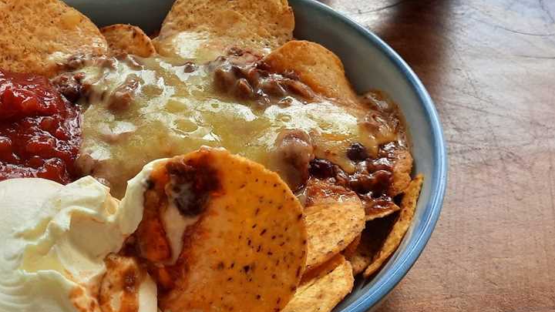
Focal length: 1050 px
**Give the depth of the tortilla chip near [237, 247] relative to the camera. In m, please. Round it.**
It's about 0.39 m away.

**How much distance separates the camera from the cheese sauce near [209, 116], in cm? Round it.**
Roughly 46 cm from the viewpoint.

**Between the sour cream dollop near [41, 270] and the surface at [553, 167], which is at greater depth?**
The surface at [553, 167].

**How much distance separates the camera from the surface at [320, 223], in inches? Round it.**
That's 17 in.

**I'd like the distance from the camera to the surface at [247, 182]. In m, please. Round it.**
The depth is 0.39 m.

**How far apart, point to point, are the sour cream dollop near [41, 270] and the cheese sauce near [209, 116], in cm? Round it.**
Roughly 12 cm in a straight line.

